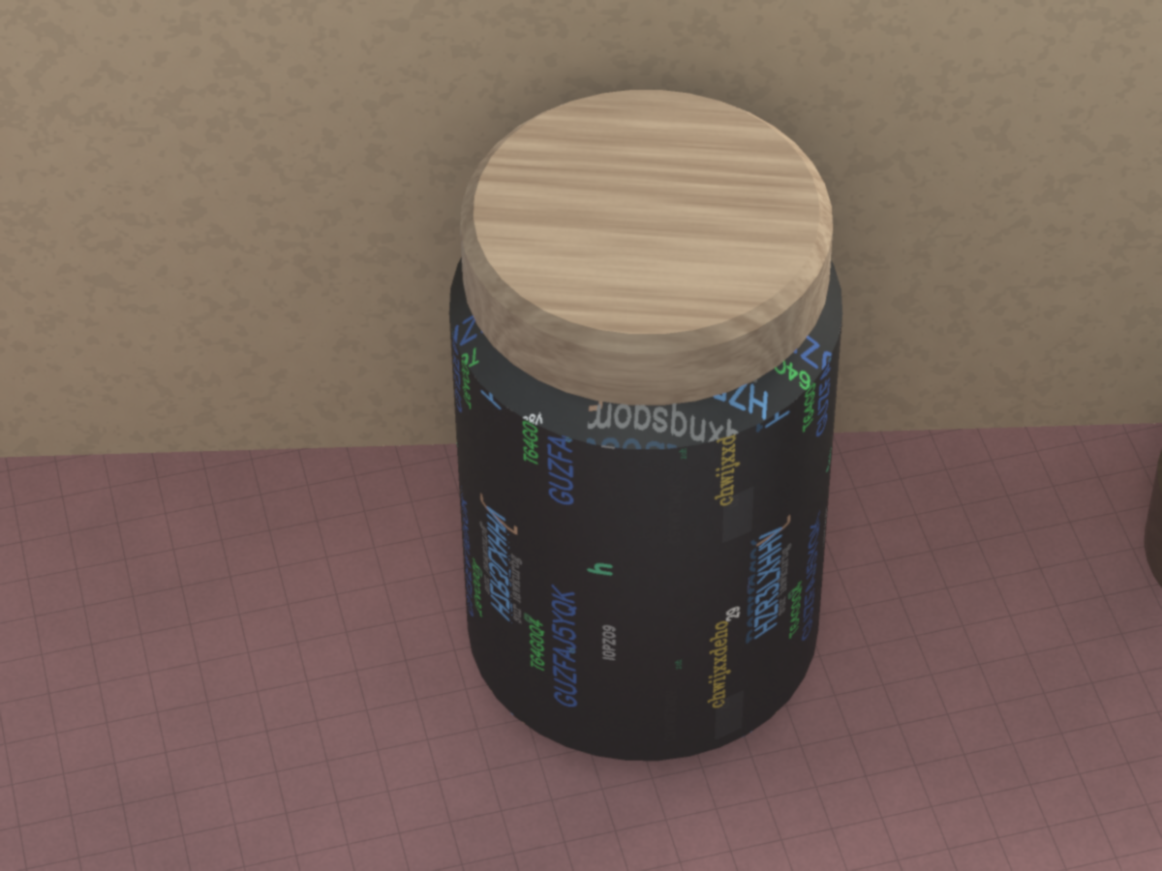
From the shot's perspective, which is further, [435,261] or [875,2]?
[435,261]

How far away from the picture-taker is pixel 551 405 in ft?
1.551

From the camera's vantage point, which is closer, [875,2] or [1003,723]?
[875,2]

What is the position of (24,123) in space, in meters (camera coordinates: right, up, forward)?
(-0.090, 0.051, 0.521)

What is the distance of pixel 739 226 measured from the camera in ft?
1.549

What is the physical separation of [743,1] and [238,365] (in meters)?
0.119

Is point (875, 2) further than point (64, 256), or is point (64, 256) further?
point (64, 256)

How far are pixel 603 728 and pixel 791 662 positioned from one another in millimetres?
33

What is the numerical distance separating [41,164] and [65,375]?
52 millimetres

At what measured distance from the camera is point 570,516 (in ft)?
1.593

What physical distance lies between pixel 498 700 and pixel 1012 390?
11.3cm

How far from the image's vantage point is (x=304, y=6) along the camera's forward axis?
1.653ft

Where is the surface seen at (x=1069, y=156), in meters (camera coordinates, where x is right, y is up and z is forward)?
(0.081, 0.046, 0.534)

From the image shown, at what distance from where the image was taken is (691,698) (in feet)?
1.699

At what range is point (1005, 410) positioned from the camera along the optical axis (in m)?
0.581

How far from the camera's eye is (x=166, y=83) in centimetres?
51.5

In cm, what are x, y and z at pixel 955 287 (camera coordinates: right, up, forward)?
(6.5, 2.6, 55.7)

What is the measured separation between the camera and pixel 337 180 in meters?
0.533

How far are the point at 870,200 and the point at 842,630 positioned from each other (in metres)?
0.075

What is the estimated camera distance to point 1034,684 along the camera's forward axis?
54.6cm

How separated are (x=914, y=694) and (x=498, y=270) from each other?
4.91 inches
